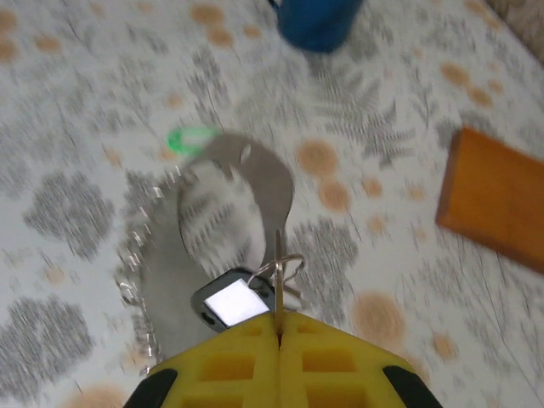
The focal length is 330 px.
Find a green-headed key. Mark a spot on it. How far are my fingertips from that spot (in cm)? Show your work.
Where the fingertips would meet: pixel (278, 330), depth ≈ 9.3 cm
Green-headed key: pixel (191, 138), depth ≈ 28.9 cm
Forward = object depth − fingertip depth = 28.9 − 9.3 = 19.6 cm
Right of the fingertips ≈ -7.3 cm
Down from the fingertips ≈ -9.2 cm
Distance = √(forward² + right² + down²) = √(19.6² + (-7.3)² + (-9.2)²) = 22.8 cm
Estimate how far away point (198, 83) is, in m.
0.321
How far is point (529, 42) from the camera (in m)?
0.474
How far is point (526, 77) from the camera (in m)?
0.431
